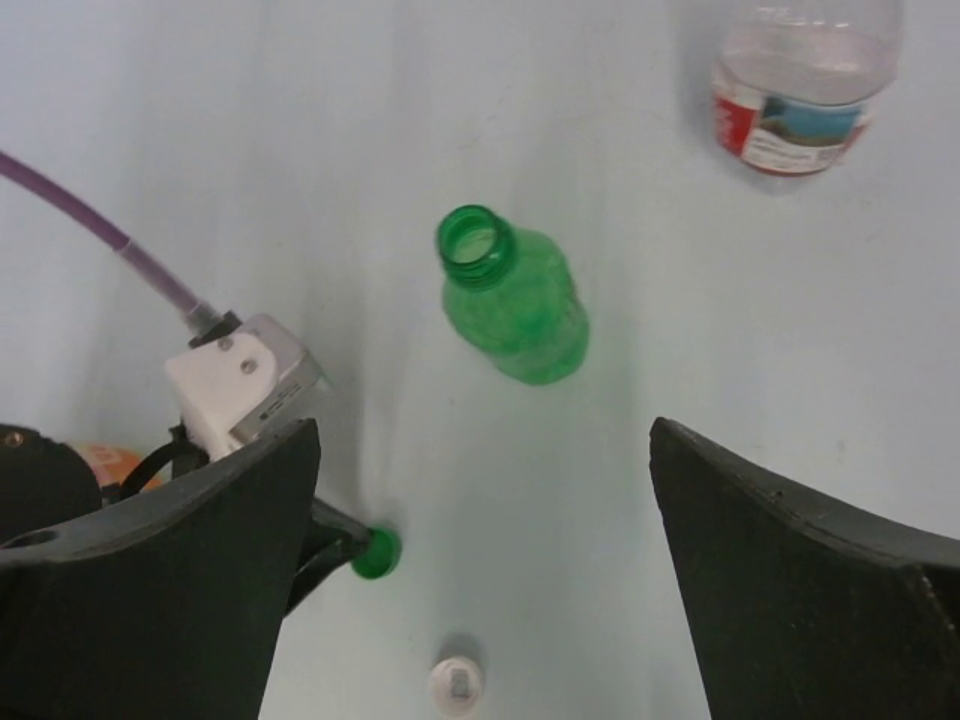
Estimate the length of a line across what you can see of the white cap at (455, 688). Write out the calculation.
Actual size ≈ 3.2 cm
Opposite edges: (429, 688), (482, 688)
Size in pixels = 482 − 429 = 53 px
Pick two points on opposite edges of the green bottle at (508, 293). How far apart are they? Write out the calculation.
Actual size ≈ 5.9 cm
Opposite edges: (447, 316), (569, 271)
Size in pixels = √((569 − 447)² + (316 − 271)²) = 130 px
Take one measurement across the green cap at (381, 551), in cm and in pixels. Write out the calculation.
Actual size ≈ 3.3 cm
Opposite edges: (366, 578), (393, 531)
Size in pixels = √((393 − 366)² + (578 − 531)²) = 54 px
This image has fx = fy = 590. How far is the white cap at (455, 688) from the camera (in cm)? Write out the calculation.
Depth = focal length × actual size ÷ size in pixels = 590 × 3.2 ÷ 53 = 35.6 cm
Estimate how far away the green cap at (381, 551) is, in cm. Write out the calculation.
Depth = focal length × actual size ÷ size in pixels = 590 × 3.3 ÷ 54 = 36.1 cm
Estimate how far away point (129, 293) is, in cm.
46.7
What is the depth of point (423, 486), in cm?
36.5
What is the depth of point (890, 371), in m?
0.310
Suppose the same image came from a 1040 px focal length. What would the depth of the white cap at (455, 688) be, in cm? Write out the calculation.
Depth = focal length × actual size ÷ size in pixels = 1040 × 3.2 ÷ 53 = 62.8 cm
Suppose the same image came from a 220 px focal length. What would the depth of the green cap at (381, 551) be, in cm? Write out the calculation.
Depth = focal length × actual size ÷ size in pixels = 220 × 3.3 ÷ 54 = 13.4 cm
